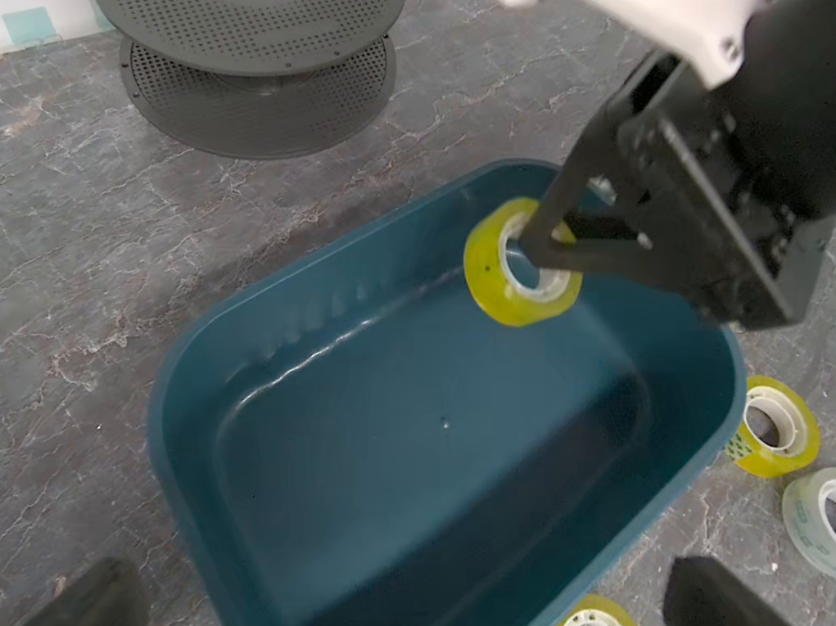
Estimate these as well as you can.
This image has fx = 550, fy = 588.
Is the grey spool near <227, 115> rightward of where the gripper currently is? No
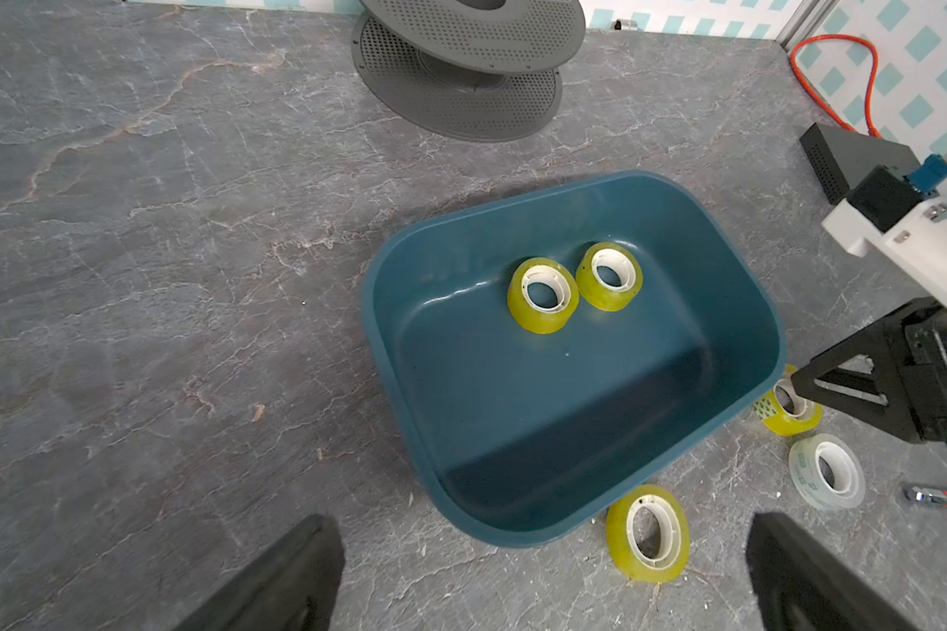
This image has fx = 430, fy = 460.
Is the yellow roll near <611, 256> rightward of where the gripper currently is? Yes
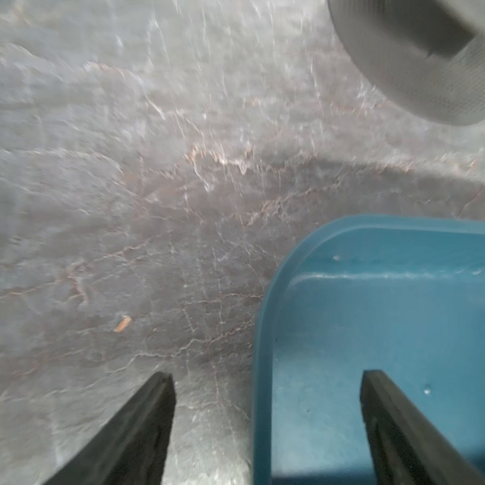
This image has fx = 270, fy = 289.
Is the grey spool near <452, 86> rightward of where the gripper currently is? Yes
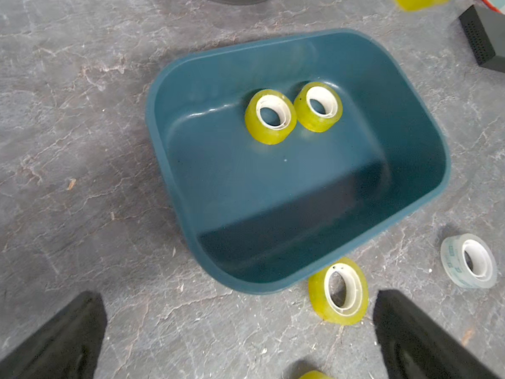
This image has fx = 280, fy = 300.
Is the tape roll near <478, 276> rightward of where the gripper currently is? Yes
